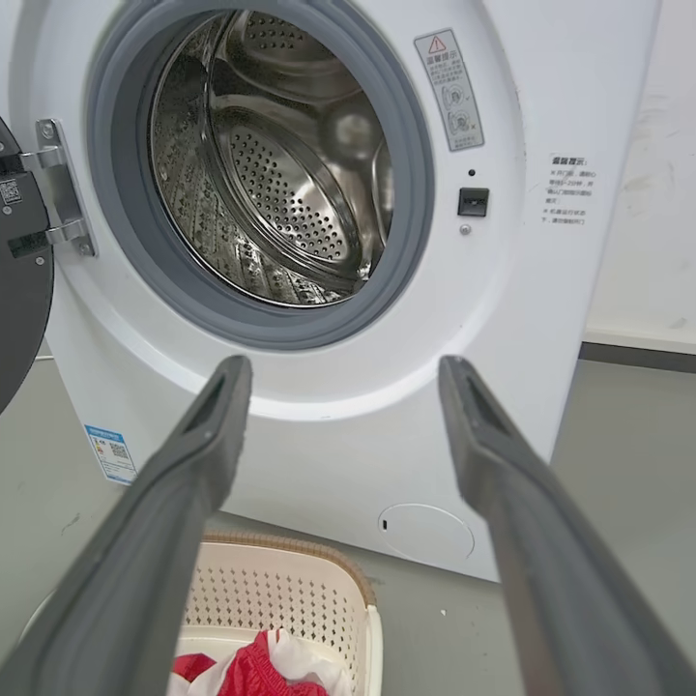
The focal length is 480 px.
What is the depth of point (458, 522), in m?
0.542
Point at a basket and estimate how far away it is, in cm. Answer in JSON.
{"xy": [273, 581], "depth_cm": 52.7}
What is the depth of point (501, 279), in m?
0.387
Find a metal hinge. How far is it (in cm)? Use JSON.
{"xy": [44, 162], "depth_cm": 46.6}
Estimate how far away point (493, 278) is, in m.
0.397
